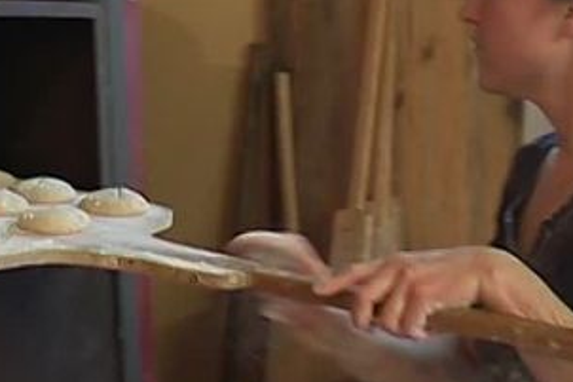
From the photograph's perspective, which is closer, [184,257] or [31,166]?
[184,257]

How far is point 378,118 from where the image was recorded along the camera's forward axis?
2.01 meters

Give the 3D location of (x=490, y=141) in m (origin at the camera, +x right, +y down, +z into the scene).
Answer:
(0.32, -0.08, 2.00)

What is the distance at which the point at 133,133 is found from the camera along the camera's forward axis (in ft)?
5.24

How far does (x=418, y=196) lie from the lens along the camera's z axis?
2027 mm

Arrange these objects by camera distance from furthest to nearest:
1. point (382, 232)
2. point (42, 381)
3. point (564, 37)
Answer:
1. point (382, 232)
2. point (42, 381)
3. point (564, 37)

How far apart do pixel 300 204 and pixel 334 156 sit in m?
0.10

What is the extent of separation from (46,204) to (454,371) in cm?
48

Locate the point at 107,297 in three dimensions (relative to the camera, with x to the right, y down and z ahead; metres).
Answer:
(-0.22, 0.13, 1.57)

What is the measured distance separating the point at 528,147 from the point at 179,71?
1.02 metres

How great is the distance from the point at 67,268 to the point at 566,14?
69cm

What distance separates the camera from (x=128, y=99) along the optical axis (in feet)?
5.17

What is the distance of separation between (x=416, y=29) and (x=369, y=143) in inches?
7.8

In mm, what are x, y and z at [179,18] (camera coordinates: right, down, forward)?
(-183, -295, 2187)

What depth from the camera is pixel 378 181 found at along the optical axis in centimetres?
201

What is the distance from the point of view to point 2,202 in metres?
1.39

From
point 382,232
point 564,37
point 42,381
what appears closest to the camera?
point 564,37

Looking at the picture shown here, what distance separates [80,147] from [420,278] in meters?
0.70

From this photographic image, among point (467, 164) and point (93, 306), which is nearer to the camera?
point (93, 306)

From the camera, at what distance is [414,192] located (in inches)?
79.9

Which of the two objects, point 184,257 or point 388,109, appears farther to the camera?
point 388,109

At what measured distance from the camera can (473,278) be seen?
1.00 m

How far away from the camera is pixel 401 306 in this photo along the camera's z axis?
39.5 inches
